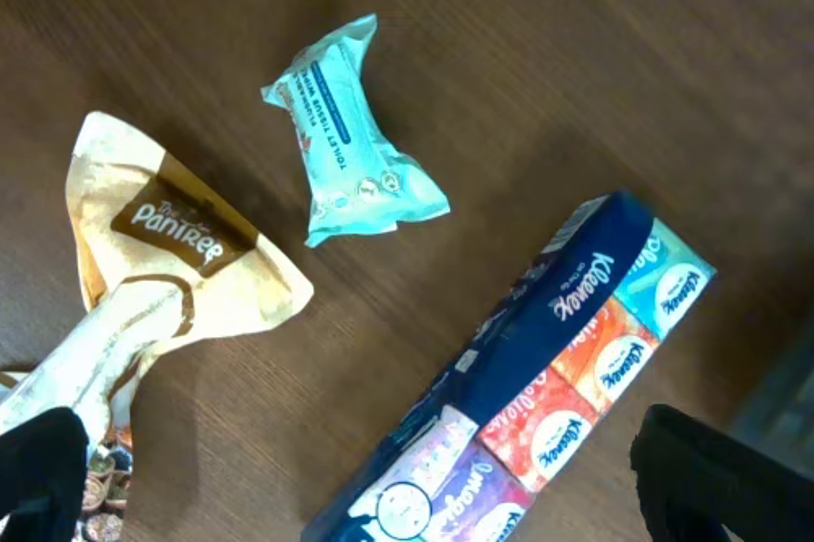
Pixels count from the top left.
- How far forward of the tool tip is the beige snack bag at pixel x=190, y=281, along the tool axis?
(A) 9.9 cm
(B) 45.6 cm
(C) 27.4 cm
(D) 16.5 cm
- D
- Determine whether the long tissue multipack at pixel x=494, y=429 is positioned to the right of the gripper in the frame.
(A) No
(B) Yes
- B
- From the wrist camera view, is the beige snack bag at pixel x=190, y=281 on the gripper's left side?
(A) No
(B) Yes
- B
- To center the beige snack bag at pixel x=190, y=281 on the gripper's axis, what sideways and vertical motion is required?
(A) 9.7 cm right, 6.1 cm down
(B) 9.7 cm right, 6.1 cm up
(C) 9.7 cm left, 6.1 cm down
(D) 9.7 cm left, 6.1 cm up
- C
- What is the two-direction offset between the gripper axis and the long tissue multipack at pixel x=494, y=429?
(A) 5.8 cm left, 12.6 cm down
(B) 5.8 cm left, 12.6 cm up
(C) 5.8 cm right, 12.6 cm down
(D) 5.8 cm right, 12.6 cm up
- C
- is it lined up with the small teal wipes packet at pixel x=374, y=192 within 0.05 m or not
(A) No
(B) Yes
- B
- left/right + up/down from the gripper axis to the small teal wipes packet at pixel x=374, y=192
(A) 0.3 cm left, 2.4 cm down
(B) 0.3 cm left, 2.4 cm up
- A
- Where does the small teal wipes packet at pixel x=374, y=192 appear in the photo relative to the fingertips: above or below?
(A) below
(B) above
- B
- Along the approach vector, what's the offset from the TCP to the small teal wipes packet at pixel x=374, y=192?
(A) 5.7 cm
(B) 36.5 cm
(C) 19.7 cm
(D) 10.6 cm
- C
